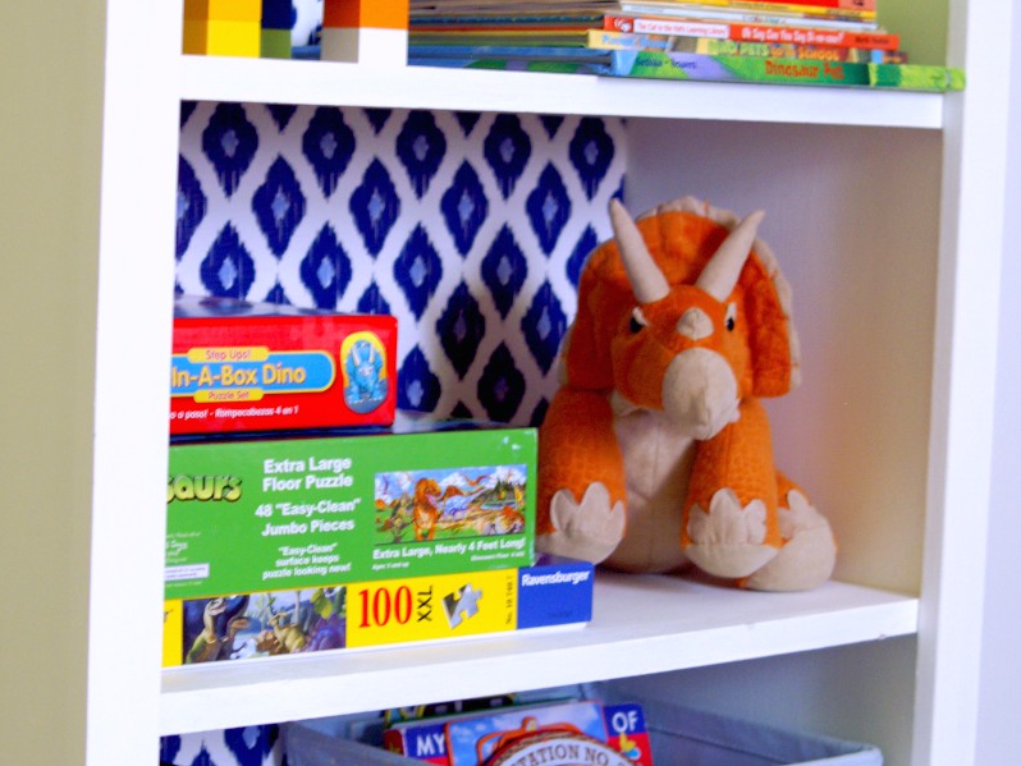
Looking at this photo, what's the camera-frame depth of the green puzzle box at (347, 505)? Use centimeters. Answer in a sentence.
The depth of the green puzzle box at (347, 505) is 158.2 centimeters.
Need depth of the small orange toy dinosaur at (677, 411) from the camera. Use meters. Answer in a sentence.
Measured from the camera, the small orange toy dinosaur at (677, 411) is 1.732 meters away.
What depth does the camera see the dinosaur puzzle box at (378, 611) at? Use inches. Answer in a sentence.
Seen from the camera, the dinosaur puzzle box at (378, 611) lies at a depth of 62.5 inches.
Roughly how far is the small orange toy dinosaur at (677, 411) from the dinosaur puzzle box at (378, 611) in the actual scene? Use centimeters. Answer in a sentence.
The 3D distance between the small orange toy dinosaur at (677, 411) and the dinosaur puzzle box at (378, 611) comes to 23.9 centimeters.
